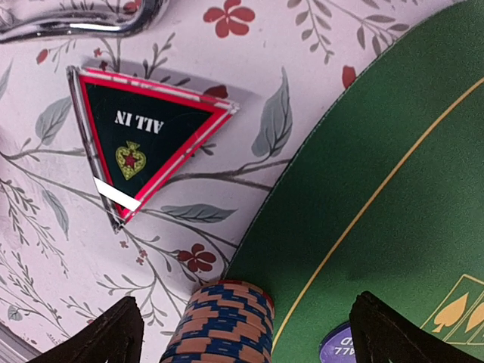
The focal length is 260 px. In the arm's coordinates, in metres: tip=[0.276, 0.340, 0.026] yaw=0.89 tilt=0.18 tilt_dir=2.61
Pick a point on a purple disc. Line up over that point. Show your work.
Purple disc: pixel (336, 349)
Where the gripper would land: (246, 311)
Error right in the picture ≈ 0.049 m
Error up in the picture ≈ -0.046 m
Picture right, in the arm's axes = (cos(yaw), sin(yaw)) = (cos(0.89), sin(0.89)) = (0.629, 0.777)
Picture up, in the arm's axes = (-sin(yaw), cos(yaw)) = (-0.777, 0.629)
Move = error right × picture right + error up × picture up = 0.049 × (0.629, 0.777) + (-0.046) × (-0.777, 0.629) = (0.067, 0.009) m
Target = tip + move = (0.276, 0.340) + (0.067, 0.009) = (0.343, 0.349) m
Distance to move = √(0.067² + 0.009²) = 0.068 m
Lined up already (within 0.02 m)? 0.068 ≥ 0.02, so no
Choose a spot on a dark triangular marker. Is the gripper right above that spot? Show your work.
Dark triangular marker: pixel (141, 126)
Where the gripper would land: (246, 311)
Error right in the picture ≈ -0.036 m
Error up in the picture ≈ 0.071 m
Picture right, in the arm's axes = (cos(yaw), sin(yaw)) = (cos(0.89), sin(0.89)) = (0.629, 0.777)
Picture up, in the arm's axes = (-sin(yaw), cos(yaw)) = (-0.777, 0.629)
Move = error right × picture right + error up × picture up = -0.036 × (0.629, 0.777) + 0.071 × (-0.777, 0.629) = (-0.078, 0.017) m
Target = tip + move = (0.276, 0.340) + (-0.078, 0.017) = (0.198, 0.357) m
Distance to move = √((-0.078)² + 0.017²) = 0.080 m
Lined up (within 0.02 m)? 0.080 ≥ 0.02, so no
